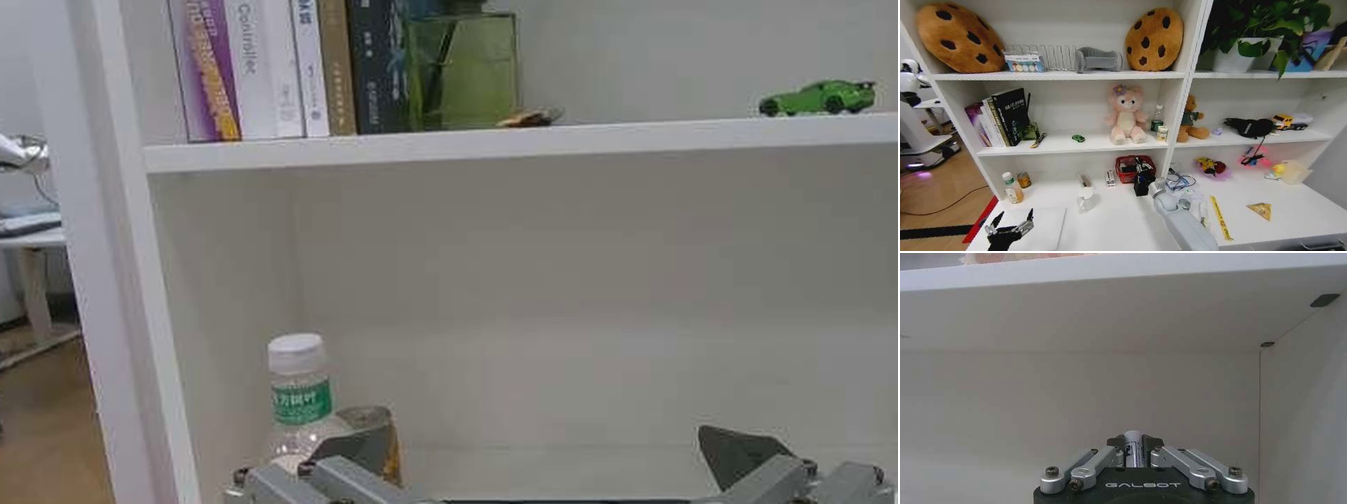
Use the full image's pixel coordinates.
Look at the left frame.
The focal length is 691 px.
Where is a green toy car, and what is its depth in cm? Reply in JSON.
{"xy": [817, 97], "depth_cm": 50.3}
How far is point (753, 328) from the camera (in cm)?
71.0
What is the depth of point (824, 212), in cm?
67.9
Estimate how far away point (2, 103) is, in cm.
399.1
